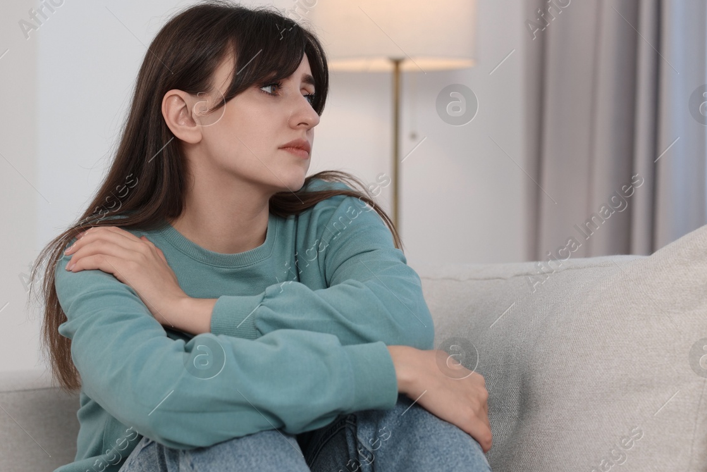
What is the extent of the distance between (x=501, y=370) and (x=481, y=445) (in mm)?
144

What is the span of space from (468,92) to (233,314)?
1909 mm

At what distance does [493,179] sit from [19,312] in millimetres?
1473

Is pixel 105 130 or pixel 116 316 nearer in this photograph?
pixel 116 316

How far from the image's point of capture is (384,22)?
7.18ft

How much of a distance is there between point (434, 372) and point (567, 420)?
153 millimetres

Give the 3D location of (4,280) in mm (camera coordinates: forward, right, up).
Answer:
(2078, -824, -105)

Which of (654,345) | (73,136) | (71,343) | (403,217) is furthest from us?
(403,217)

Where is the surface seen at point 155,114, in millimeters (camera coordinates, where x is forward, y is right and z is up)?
(1207, -271, 166)

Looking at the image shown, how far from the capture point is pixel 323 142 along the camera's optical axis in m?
2.61

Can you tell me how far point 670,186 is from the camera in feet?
7.04

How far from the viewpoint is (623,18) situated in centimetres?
232

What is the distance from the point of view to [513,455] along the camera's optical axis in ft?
3.28

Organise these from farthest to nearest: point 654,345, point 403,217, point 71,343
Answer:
point 403,217 → point 71,343 → point 654,345

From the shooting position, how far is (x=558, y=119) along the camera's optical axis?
8.47ft

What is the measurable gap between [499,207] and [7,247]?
4.86 feet

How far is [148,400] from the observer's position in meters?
0.84

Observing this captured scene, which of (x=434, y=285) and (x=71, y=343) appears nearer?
(x=71, y=343)

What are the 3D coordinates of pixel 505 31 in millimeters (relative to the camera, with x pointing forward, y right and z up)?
(2795, 476, 642)

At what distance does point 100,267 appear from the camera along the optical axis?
102 centimetres

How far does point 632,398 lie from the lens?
0.91 meters

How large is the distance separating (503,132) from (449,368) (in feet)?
6.39

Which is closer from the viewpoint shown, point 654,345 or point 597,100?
point 654,345
